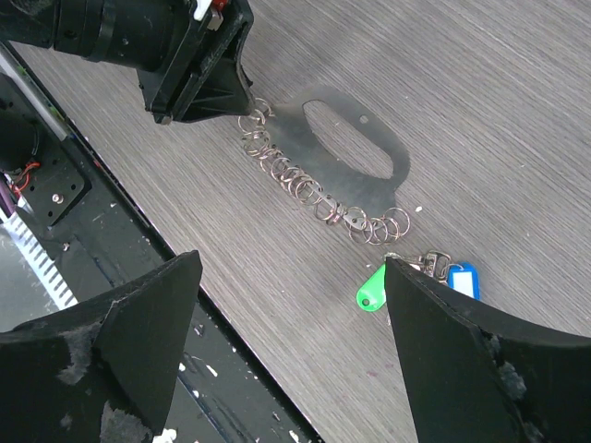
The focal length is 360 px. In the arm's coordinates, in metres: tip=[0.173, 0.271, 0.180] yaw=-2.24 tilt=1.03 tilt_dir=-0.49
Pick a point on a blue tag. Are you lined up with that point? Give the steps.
Blue tag: at (463, 279)
Spot straight below the gripper: (347, 267)
Gap right in the image ≈ 0.089 m
Gap up in the image ≈ -0.009 m
Image right, in the arm's axes = (cos(yaw), sin(yaw)) = (cos(-2.24), sin(-2.24)) = (-0.620, -0.784)
Image up, in the arm's axes = (-sin(yaw), cos(yaw)) = (0.784, -0.620)
Move = gap right · image right + gap up · image up = 0.089 · (-0.620, -0.784) + (-0.009) · (0.784, -0.620) = (-0.062, -0.064) m
New position = tip + move = (0.173, 0.271) + (-0.062, -0.064) = (0.111, 0.207) m
Distance to move = √((-0.062)² + (-0.064)²) = 0.089 m
Lined up (within 0.02 m)? 0.089 ≥ 0.02, so no
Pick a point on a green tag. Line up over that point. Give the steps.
Green tag: at (372, 293)
Spot straight below the gripper: (347, 267)
Gap right in the image ≈ 0.021 m
Gap up in the image ≈ -0.020 m
Image right, in the arm's axes = (cos(yaw), sin(yaw)) = (cos(-2.24), sin(-2.24)) = (-0.620, -0.784)
Image up, in the arm's axes = (-sin(yaw), cos(yaw)) = (0.784, -0.620)
Move = gap right · image right + gap up · image up = 0.021 · (-0.620, -0.784) + (-0.020) · (0.784, -0.620) = (-0.029, -0.004) m
New position = tip + move = (0.173, 0.271) + (-0.029, -0.004) = (0.144, 0.267) m
Distance to move = √((-0.029)² + (-0.004)²) = 0.029 m
Lined up before moving (within 0.02 m)? 0.029 ≥ 0.02, so no
